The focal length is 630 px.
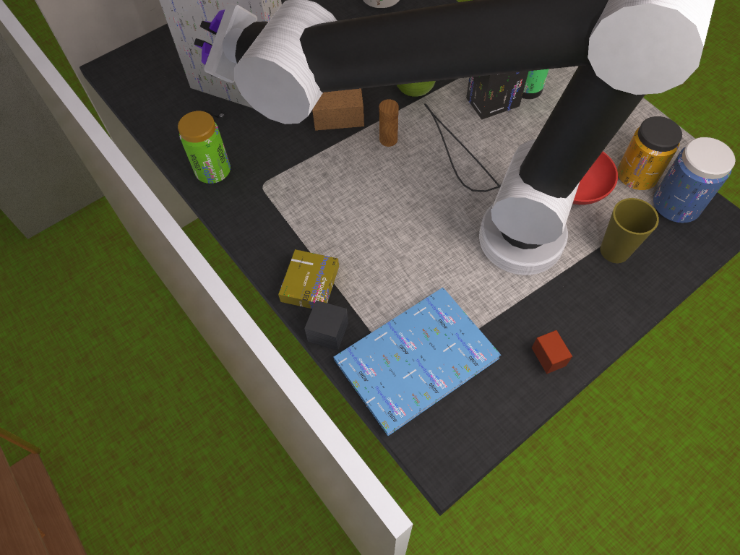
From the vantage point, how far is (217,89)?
1.198 meters

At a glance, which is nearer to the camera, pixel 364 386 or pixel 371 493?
pixel 371 493

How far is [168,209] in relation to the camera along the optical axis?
172.5 centimetres

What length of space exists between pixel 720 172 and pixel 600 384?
750mm

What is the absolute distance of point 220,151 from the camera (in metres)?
1.064

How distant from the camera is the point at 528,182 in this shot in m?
0.869

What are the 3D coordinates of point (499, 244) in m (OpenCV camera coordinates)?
(0.205, -0.052, 0.995)

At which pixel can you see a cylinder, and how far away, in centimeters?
[388, 123], 109.2 centimeters

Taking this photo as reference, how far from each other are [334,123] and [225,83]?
221mm

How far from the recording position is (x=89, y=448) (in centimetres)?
150.5

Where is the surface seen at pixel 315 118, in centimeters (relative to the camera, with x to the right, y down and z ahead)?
(-9.9, -28.9, 114.2)

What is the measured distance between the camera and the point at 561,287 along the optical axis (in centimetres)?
99.7

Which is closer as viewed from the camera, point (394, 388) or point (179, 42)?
point (394, 388)

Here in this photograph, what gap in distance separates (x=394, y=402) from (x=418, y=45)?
1.565 ft

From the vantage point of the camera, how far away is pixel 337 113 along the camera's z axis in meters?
1.138

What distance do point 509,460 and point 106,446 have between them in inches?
37.73

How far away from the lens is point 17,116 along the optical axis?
1.525m

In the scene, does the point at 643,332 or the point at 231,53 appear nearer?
the point at 231,53
